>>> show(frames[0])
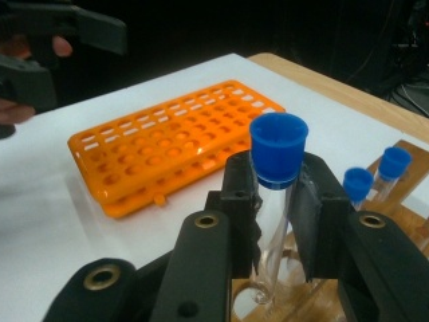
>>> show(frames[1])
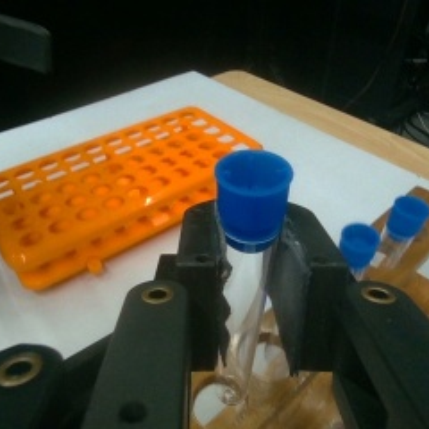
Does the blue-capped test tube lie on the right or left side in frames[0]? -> right
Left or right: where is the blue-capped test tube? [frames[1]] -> right
